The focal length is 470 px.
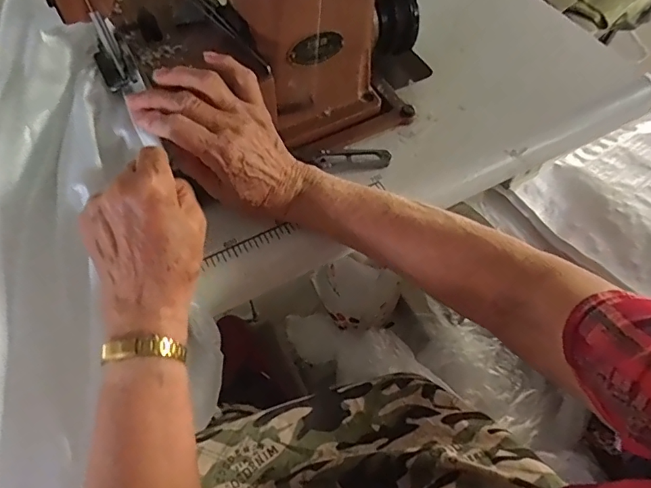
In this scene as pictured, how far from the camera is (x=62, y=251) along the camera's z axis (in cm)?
35.2

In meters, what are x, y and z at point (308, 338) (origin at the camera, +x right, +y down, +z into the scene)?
(-0.038, 0.207, 1.043)

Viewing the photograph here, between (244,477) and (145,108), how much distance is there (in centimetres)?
44.1

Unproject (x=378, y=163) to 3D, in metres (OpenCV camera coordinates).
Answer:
(0.050, -0.077, 0.456)

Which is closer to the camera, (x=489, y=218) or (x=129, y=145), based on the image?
(x=129, y=145)

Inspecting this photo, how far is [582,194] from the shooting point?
2.282ft

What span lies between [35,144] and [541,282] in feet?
1.29

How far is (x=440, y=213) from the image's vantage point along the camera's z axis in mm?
382

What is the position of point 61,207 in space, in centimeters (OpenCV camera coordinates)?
(-19.6, -2.7, 34.6)

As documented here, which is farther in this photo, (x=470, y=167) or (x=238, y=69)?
(x=470, y=167)

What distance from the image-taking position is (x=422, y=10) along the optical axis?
0.64 metres

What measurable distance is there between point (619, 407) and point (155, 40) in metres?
0.44

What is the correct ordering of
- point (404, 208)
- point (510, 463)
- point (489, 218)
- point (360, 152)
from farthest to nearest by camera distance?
point (489, 218) > point (510, 463) > point (360, 152) > point (404, 208)

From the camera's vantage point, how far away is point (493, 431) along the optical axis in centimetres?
56.6

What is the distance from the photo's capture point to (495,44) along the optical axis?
0.62 meters

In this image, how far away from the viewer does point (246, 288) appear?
0.42 m

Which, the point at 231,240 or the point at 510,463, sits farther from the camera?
the point at 510,463

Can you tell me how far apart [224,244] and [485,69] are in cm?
44.5

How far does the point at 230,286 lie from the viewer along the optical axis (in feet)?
1.37

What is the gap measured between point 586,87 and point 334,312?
67.1 centimetres

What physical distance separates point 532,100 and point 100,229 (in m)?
0.54

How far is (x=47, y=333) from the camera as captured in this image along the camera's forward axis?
1.144ft

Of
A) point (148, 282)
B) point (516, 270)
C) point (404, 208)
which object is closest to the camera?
point (148, 282)
